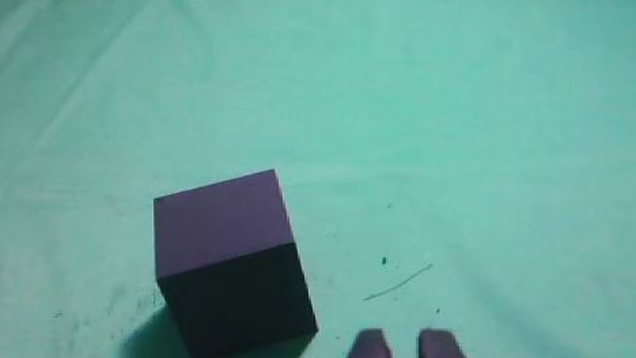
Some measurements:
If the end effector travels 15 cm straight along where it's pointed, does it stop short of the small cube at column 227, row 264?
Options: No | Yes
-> No
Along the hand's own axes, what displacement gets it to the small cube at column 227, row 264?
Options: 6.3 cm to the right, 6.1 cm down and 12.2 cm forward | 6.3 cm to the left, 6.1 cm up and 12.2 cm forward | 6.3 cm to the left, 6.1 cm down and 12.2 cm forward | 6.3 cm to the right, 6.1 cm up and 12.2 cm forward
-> 6.3 cm to the left, 6.1 cm down and 12.2 cm forward
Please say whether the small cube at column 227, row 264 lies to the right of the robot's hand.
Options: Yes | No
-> No
